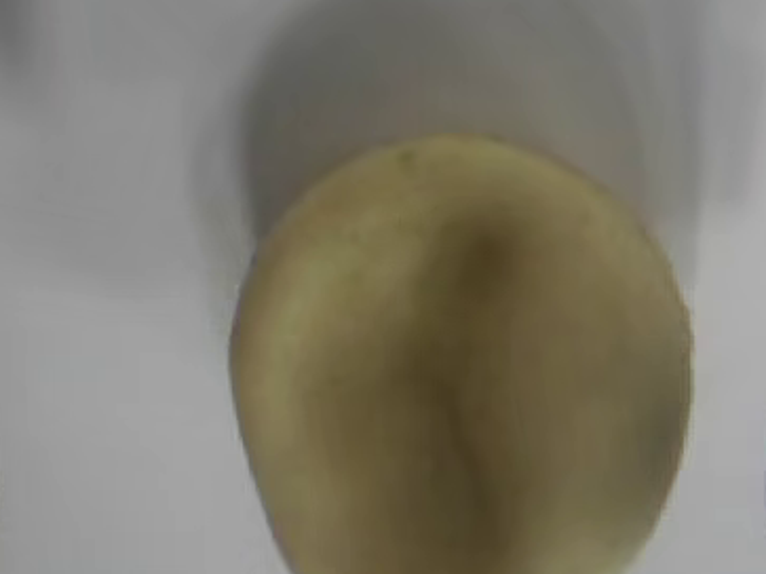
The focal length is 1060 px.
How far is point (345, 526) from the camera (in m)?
0.128
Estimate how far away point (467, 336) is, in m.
0.126
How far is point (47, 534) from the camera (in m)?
0.171
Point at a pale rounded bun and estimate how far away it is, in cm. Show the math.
Position in the image: (463, 340)
Endpoints: (253, 467), (686, 323)
Size in pixels = √((686 − 253)² + (467 − 323)²) = 456 px
Real size ≈ 5.7 cm
Distance from the camera = focal length × real size ÷ size in pixels = 1060 × 5.7 ÷ 456 = 13.2 cm
